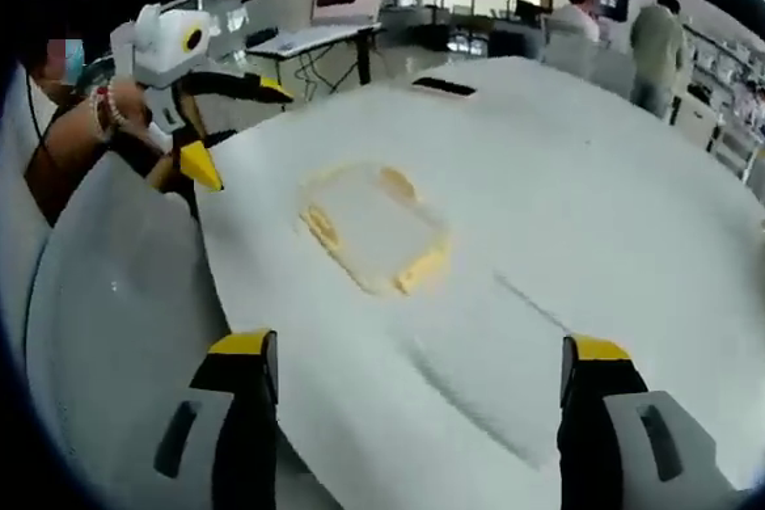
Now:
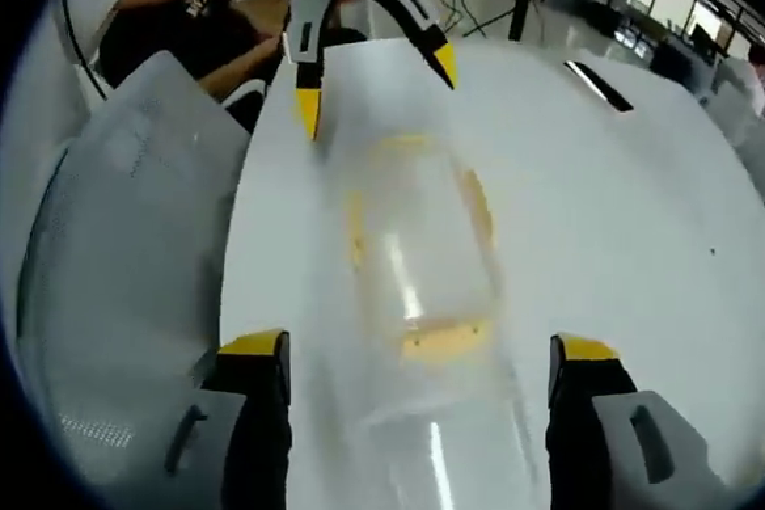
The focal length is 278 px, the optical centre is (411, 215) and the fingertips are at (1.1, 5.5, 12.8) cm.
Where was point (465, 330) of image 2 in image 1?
[435, 252]
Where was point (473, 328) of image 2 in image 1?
[439, 248]
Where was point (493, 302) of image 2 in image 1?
[440, 233]
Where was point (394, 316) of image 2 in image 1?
[378, 271]
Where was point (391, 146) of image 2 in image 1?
[313, 181]
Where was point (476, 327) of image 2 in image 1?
[440, 246]
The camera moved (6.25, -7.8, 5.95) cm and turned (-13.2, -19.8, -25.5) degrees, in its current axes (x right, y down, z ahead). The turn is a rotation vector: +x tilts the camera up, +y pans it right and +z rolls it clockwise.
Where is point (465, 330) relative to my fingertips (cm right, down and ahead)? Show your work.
Same point in image 1: (435, 252)
Lens distortion: too large to triangulate
Depth ≈ 18.8 cm
Right of the camera ≈ 3.9 cm
Down from the camera ≈ 8.4 cm
Offset = (right, down, depth) - fingertips = (3.9, 8.4, 18.8) - (1.1, 5.5, 12.8) = (2.8, 2.9, 6.0) cm
Between the fingers? no
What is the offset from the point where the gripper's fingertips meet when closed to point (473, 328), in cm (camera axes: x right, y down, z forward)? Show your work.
Same point in image 1: (439, 248)
Lens distortion: too large to triangulate
Depth ≈ 18.8 cm
Right of the camera ≈ 4.5 cm
Down from the camera ≈ 8.3 cm
Offset = (right, down, depth) - fingertips = (4.5, 8.3, 18.8) - (1.1, 5.5, 12.8) = (3.4, 2.8, 6.0) cm
Between the fingers? no
